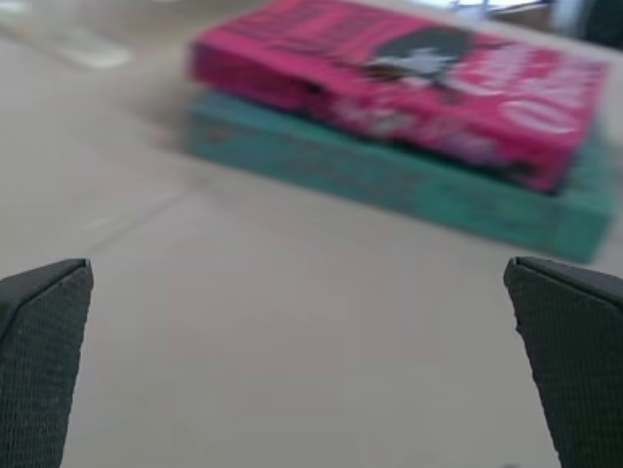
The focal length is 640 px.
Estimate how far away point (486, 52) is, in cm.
40.7
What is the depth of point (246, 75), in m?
0.38
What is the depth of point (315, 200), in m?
0.35
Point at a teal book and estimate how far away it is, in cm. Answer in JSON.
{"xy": [233, 133], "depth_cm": 36.4}
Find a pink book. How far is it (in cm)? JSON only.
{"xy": [502, 105], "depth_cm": 34.1}
